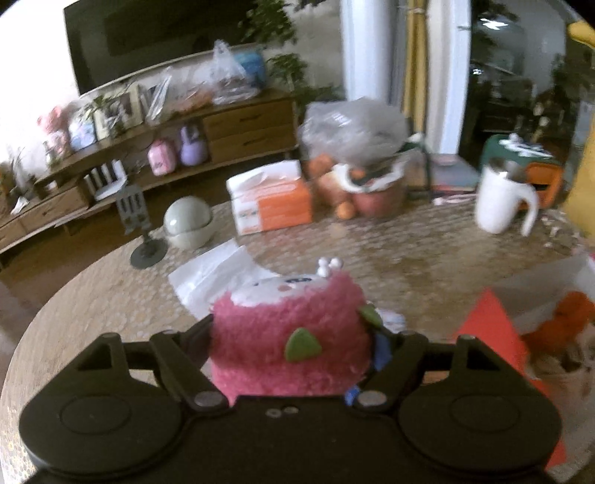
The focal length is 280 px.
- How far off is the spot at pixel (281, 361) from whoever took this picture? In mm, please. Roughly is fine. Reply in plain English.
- About 104 mm.
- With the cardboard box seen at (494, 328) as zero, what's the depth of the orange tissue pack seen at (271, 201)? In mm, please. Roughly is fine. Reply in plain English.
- 223 mm behind.
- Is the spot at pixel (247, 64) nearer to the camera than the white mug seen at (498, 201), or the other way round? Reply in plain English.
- The white mug seen at (498, 201) is closest.
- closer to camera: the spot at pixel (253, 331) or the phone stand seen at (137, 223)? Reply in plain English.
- The spot at pixel (253, 331), I think.
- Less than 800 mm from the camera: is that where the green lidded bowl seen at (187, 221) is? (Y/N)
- Y.
